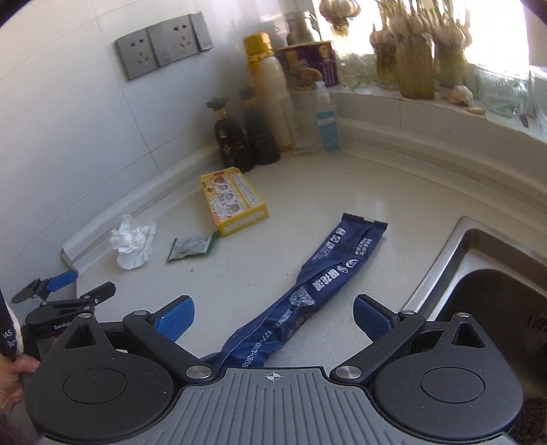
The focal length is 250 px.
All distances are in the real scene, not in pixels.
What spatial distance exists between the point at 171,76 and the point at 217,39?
11.8 cm

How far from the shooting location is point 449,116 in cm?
27.6

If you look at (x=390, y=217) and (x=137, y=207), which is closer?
(x=390, y=217)

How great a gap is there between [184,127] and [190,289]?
31.1 centimetres

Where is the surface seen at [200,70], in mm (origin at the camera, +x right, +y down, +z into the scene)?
(-141, -312, 398)

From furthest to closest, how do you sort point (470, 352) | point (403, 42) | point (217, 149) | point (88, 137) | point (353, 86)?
point (217, 149) → point (353, 86) → point (88, 137) → point (403, 42) → point (470, 352)

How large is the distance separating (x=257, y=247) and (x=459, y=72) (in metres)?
0.399

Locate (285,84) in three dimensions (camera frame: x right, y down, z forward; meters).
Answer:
(0.017, -0.289, 0.432)

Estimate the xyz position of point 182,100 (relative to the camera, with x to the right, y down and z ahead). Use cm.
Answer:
(-17.2, -25.1, 40.7)

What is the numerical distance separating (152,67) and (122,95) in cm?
6.9

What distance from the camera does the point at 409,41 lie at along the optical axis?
10.07 inches

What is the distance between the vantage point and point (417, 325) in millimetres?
77

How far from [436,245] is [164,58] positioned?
0.495 meters

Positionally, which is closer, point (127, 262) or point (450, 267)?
point (450, 267)

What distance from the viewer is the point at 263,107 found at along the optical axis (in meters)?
0.434

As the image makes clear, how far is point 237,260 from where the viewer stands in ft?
1.013

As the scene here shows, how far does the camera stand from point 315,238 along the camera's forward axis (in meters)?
0.302

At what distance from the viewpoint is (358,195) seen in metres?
0.346

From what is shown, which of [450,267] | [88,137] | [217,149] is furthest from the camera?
[217,149]

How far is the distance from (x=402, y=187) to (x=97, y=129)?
0.493m

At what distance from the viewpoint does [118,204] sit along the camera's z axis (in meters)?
0.408

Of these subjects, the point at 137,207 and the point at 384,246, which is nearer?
the point at 384,246

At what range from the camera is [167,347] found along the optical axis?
0.220ft
